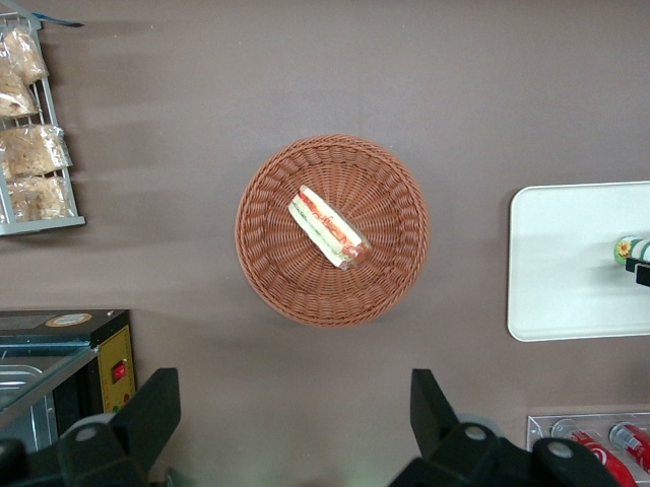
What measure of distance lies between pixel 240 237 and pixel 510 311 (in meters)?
0.458

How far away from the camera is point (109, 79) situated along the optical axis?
590 millimetres

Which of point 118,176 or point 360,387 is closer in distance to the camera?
point 118,176

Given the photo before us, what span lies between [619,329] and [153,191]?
805mm

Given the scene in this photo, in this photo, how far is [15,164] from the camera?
1.816 ft

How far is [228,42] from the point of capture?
23.10 inches

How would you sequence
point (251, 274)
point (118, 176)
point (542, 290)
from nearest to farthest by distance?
point (251, 274) < point (118, 176) < point (542, 290)

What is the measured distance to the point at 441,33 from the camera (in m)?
0.594

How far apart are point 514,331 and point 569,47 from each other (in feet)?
1.499

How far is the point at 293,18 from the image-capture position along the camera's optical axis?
0.585 m

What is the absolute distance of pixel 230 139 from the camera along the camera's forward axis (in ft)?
1.999

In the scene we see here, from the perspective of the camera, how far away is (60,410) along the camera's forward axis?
1.735 feet

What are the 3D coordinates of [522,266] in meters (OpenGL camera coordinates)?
(0.322, -0.029, -0.648)

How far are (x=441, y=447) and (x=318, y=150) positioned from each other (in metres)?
0.522

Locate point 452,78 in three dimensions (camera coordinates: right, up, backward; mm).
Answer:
(192, 262, -604)

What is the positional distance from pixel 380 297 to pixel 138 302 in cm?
39.5

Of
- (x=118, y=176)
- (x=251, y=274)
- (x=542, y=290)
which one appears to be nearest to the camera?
(x=251, y=274)

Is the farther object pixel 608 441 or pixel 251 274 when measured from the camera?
pixel 608 441

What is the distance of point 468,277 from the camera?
65.2 centimetres

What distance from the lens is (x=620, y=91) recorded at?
2.010ft

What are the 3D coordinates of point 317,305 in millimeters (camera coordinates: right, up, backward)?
(-16, -89, -613)

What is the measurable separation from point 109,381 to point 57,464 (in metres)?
0.583

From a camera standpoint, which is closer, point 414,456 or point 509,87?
point 509,87
